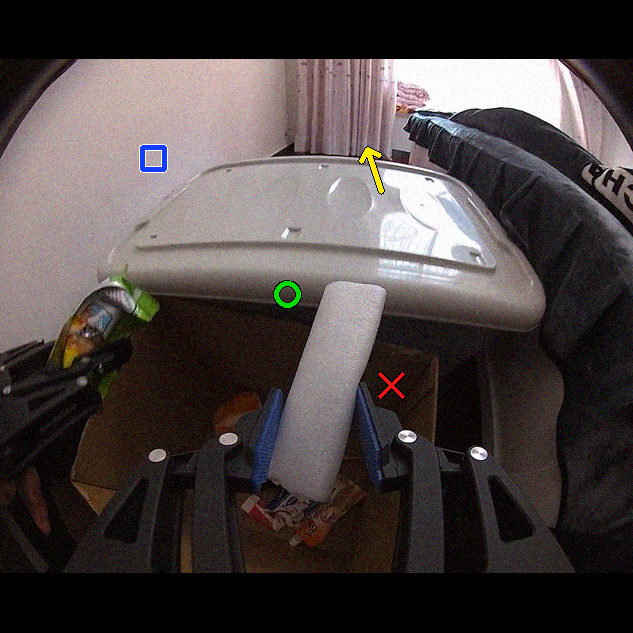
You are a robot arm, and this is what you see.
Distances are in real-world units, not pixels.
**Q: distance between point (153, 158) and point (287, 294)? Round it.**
Roughly 78 centimetres.

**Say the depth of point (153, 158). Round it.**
Roughly 49 centimetres.

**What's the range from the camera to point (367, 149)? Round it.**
Roughly 152 centimetres.

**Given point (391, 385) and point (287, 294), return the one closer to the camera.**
Point (287, 294).

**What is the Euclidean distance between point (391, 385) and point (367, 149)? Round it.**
Roughly 201 centimetres.

